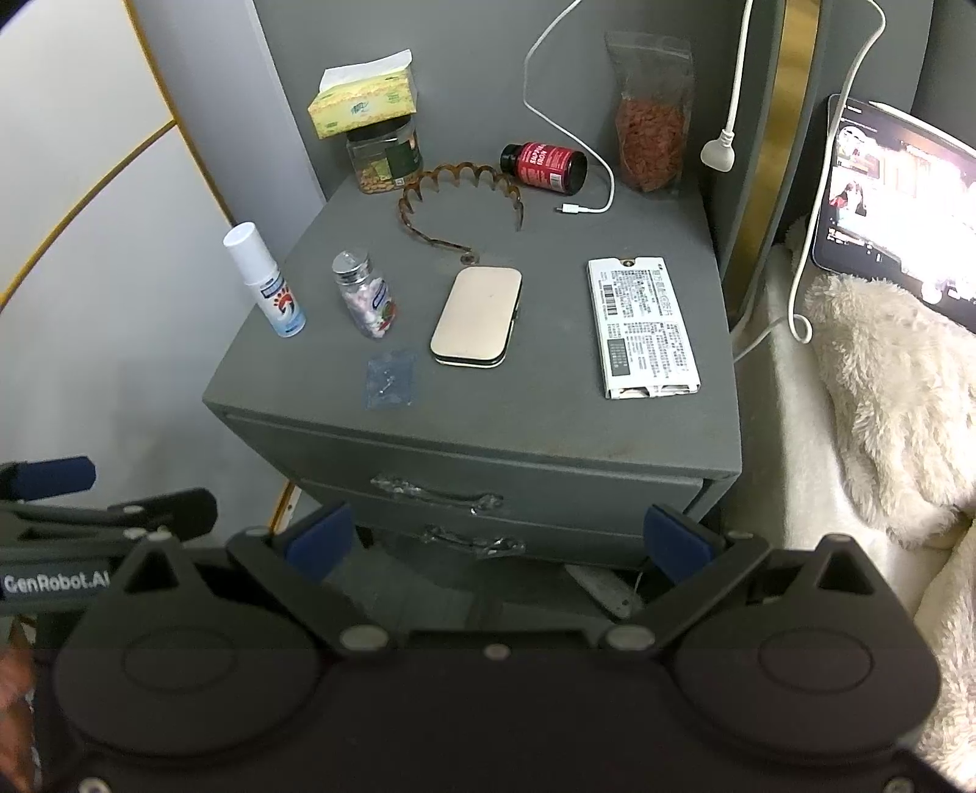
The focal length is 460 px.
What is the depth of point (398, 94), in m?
0.415
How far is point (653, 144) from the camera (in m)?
0.405
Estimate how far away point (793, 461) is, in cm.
30.7
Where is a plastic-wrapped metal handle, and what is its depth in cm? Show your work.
Position in the image: (391, 485)
Opposite edges: (373, 485), (500, 507)
Size in the image = sqrt((500 - 373)^2 + (507 - 485)^2) = 129 px
Real size: about 12.4 cm
Depth = focal length * real size / size in the image = 460 * 12.4 / 129 = 44.2 cm
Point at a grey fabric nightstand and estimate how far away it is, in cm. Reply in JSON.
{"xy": [574, 466], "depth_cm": 32.2}
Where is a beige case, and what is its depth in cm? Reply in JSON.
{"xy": [473, 334], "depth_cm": 36.2}
